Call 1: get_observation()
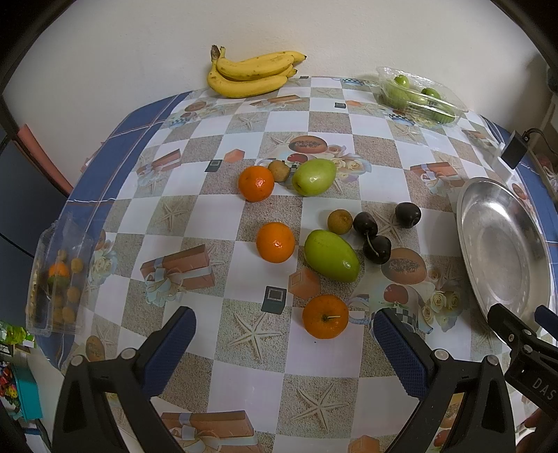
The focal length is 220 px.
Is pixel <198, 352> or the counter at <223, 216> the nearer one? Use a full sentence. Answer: When pixel <198, 352> and the counter at <223, 216> are compared by distance to the camera, the closer is pixel <198, 352>.
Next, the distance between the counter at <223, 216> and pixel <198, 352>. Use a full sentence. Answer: The vector from the counter at <223, 216> to pixel <198, 352> has a length of 15.1 cm.
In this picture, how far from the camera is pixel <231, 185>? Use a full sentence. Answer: The camera sees pixel <231, 185> at a depth of 25.8 cm.
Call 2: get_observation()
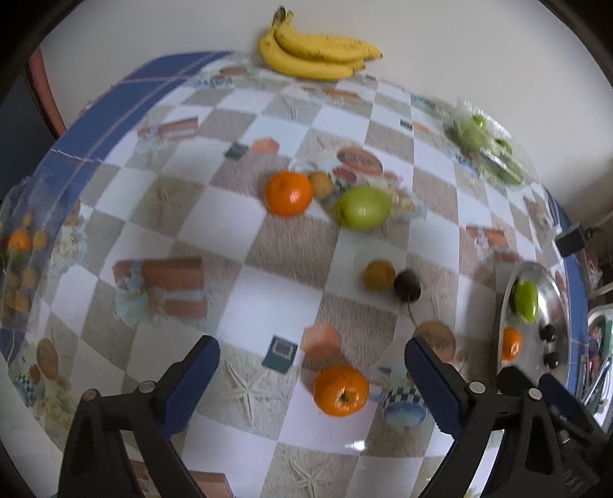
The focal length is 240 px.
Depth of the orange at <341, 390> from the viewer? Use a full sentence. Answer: In camera coordinates, the orange at <341, 390> has a depth of 13.4 cm.
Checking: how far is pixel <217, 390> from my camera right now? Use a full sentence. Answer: Seen from the camera, pixel <217, 390> lies at a depth of 14.6 cm.
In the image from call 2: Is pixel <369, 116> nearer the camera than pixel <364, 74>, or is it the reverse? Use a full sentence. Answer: Out of pixel <369, 116> and pixel <364, 74>, closest to the camera is pixel <369, 116>.
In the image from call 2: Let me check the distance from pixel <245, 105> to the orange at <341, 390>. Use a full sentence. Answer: The actual distance between pixel <245, 105> and the orange at <341, 390> is close to 32.9 cm.
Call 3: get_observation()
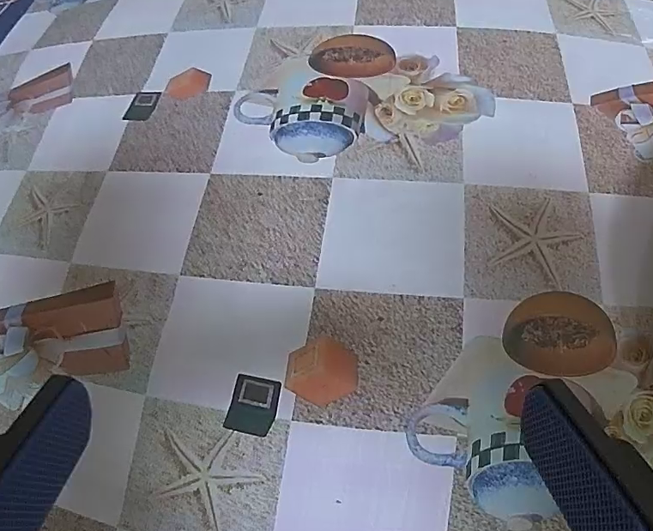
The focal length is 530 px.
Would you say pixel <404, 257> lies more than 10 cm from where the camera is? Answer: yes
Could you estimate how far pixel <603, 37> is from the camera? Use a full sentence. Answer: Looking through the camera, pixel <603, 37> is about 29.1 cm away.
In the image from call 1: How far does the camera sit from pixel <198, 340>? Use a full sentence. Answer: The camera's distance to pixel <198, 340> comes out to 18.2 cm.
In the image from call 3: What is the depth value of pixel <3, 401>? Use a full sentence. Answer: The camera sees pixel <3, 401> at a depth of 22.6 cm.
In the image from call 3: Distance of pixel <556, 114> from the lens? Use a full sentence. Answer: The distance from the camera to pixel <556, 114> is 26.8 cm.
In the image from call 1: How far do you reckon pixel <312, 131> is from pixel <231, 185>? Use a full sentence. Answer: Pixel <312, 131> and pixel <231, 185> sit about 14.7 cm from each other.
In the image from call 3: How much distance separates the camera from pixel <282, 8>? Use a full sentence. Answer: The camera is separated from pixel <282, 8> by 33.6 cm.
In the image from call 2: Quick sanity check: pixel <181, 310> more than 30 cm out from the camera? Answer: no
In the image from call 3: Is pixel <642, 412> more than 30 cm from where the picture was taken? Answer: no
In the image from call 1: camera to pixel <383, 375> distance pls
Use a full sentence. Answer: The image puts pixel <383, 375> at a depth of 15.2 cm.
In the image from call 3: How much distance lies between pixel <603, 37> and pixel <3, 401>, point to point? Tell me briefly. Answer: Straight-line distance, pixel <603, 37> to pixel <3, 401>: 41.7 cm.
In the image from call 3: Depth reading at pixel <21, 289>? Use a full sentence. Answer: Pixel <21, 289> sits 25.6 cm from the camera.
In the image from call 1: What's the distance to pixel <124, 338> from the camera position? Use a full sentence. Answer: Looking through the camera, pixel <124, 338> is about 18.5 cm away.
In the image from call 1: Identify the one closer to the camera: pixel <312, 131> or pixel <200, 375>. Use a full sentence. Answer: Comparing pixel <312, 131> and pixel <200, 375>, the smaller distance from the camera belongs to pixel <200, 375>.
